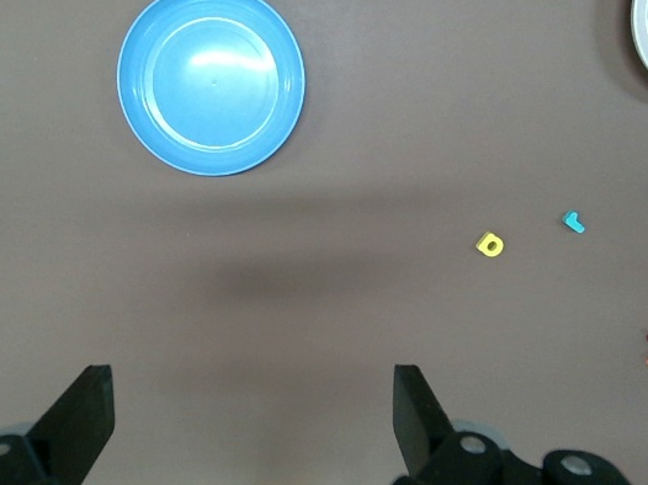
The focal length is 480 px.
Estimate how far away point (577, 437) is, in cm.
59.6
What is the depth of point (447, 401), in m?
0.591
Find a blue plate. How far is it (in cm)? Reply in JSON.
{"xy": [211, 75], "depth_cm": 51.8}
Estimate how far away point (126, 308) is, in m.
0.578
